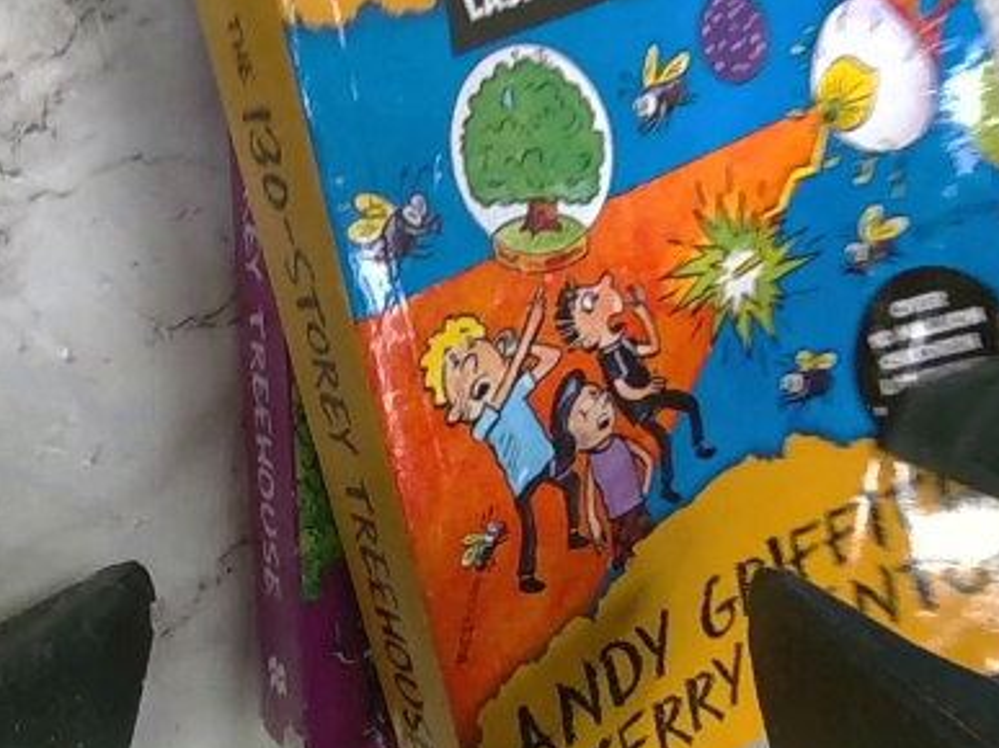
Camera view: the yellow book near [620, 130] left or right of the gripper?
right
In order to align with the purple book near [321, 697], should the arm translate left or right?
left
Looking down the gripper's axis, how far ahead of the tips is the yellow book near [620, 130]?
about 5.2 centimetres
